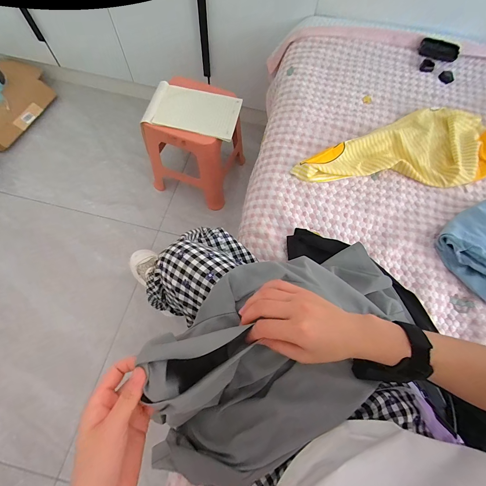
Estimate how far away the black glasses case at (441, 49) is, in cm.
81.1
